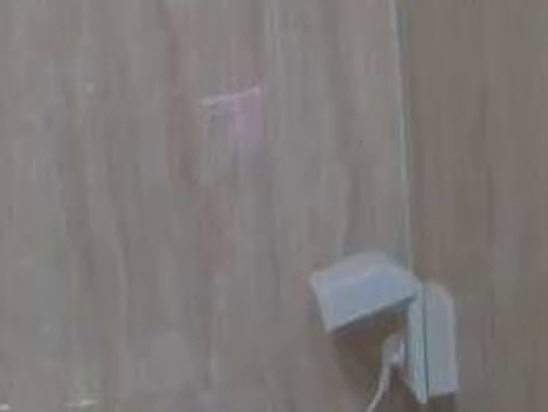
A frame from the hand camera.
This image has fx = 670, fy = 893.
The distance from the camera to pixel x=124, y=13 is 88.7 centimeters.
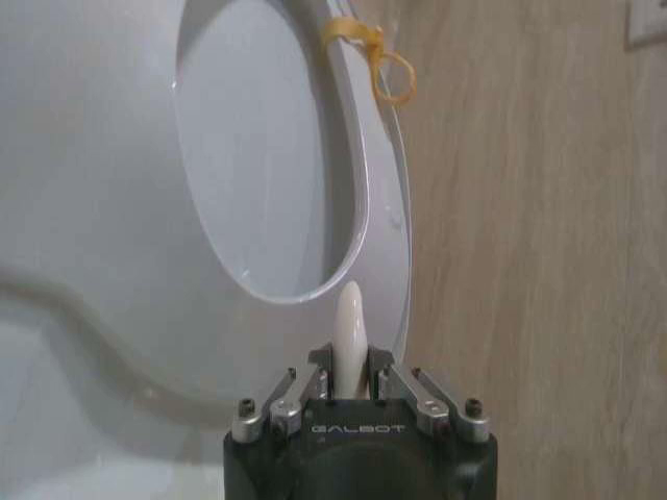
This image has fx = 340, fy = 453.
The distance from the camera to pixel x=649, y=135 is 54.4 centimeters.
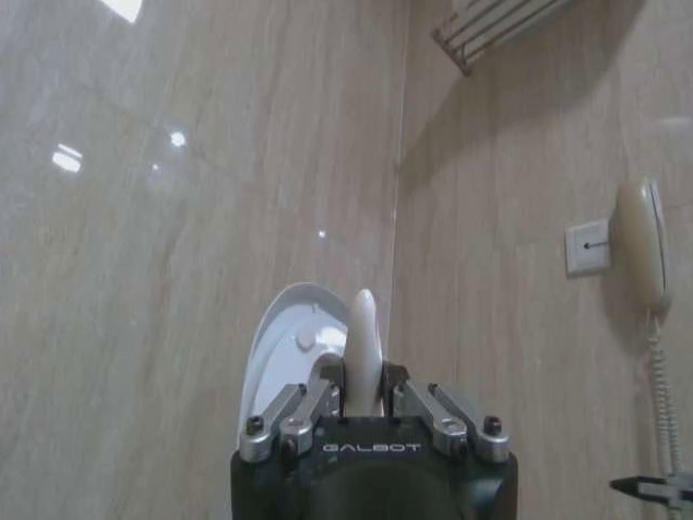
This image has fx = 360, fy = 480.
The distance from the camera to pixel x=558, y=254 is 87.5 centimeters.
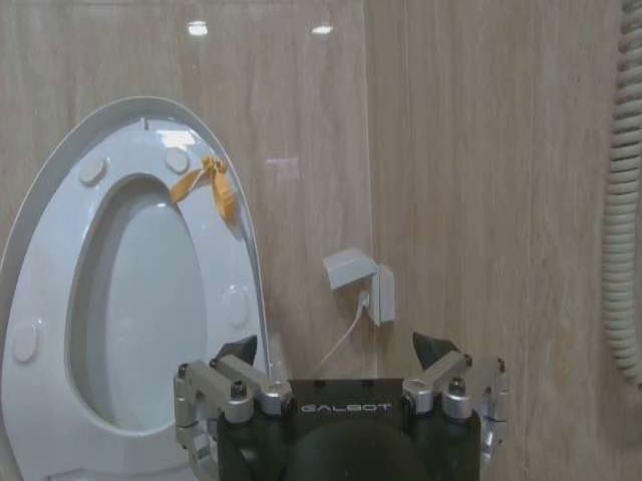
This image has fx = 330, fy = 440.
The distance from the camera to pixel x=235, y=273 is 50.1 centimeters.
